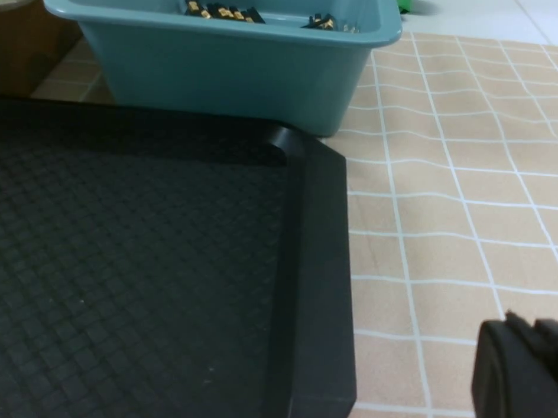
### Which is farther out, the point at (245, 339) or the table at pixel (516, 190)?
table at pixel (516, 190)

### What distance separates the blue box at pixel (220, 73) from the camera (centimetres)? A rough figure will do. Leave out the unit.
38

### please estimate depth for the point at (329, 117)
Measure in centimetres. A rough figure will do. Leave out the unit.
41

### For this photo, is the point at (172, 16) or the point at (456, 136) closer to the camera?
point at (172, 16)

